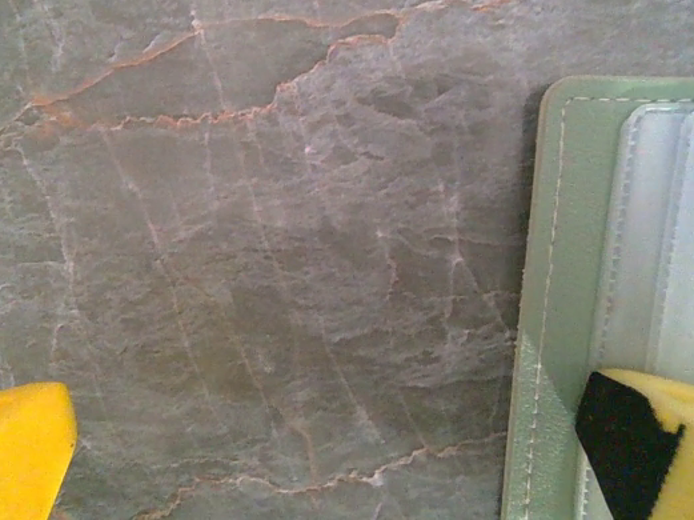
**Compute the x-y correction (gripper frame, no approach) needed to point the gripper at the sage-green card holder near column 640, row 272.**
right 5.3 cm; up 2.3 cm

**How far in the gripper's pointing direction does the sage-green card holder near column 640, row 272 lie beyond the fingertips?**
around 0.6 cm

